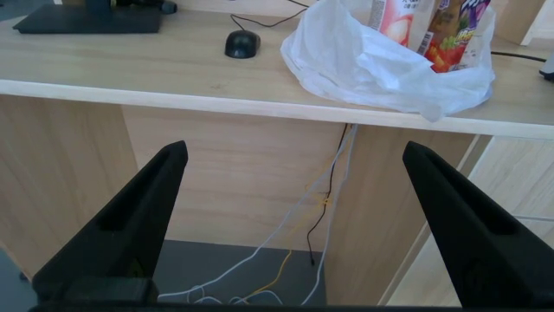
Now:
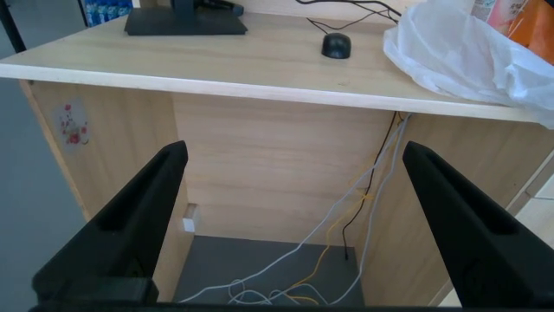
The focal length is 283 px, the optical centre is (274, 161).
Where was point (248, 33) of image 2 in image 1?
[160, 31]
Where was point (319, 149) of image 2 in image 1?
[273, 152]
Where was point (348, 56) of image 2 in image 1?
[252, 56]
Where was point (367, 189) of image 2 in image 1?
[328, 193]
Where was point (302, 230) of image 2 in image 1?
[266, 234]
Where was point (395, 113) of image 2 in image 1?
hidden
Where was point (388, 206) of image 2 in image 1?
[343, 212]
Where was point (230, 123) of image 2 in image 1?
[179, 125]
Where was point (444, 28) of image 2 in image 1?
[322, 24]
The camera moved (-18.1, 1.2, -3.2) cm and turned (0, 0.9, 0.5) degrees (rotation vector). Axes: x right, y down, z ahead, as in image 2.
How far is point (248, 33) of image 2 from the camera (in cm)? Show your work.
Match in image 1: (160, 31)
Lens distortion: small
Corrected for the turn = (160, 31) rotated by (0, -0.9, -0.5) degrees = (154, 31)
Parallax in x = 154 - 248 = -94 px
Pixels from centre = 154 - 274 = -120 px
Depth = (focal length · move right - pixels from centre · move ahead) / parallax = (283 · (-18.1) - (-120) · (-3.2)) / (-94) = (-5122.3 - 384) / (-94) = -5506.3 / (-94) = 58.6 cm
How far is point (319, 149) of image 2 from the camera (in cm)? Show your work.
Match in image 1: (273, 152)
Lens distortion: small
Corrected for the turn = (273, 152) rotated by (0, -0.9, -0.5) degrees = (268, 152)
Parallax in x = 268 - 319 = -51 px
Pixels from centre = 268 - 274 = -6 px
Depth = (focal length · move right - pixels from centre · move ahead) / parallax = (283 · (-18.1) - (-6) · (-3.2)) / (-51) = (-5122.3 - 19.2) / (-51) = -5141.5 / (-51) = 100.8 cm
